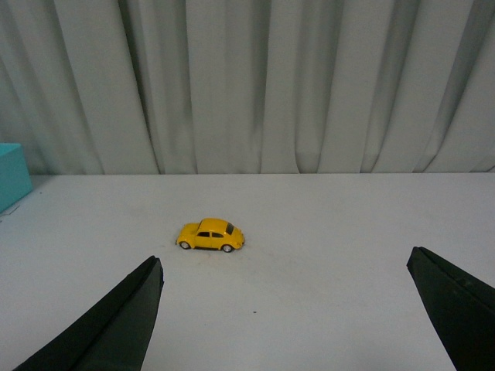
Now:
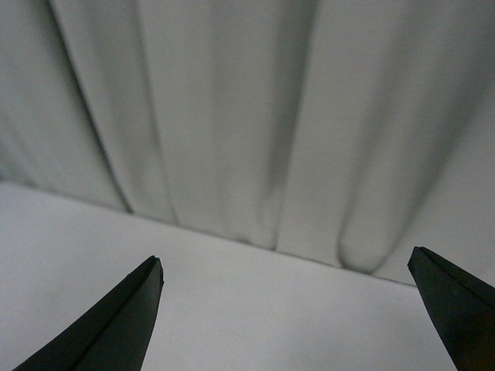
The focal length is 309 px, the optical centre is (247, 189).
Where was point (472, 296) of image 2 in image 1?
on the gripper
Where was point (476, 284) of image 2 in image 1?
on the gripper
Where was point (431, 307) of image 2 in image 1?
on the gripper
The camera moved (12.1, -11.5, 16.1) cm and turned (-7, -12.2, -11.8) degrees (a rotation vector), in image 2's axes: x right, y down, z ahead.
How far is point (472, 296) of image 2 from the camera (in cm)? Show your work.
Same point in image 1: it moves with the camera, so can't triangulate
Estimated depth ≈ 7.3 cm
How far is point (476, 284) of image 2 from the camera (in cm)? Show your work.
Same point in image 1: it moves with the camera, so can't triangulate
Estimated depth ≈ 7.6 cm
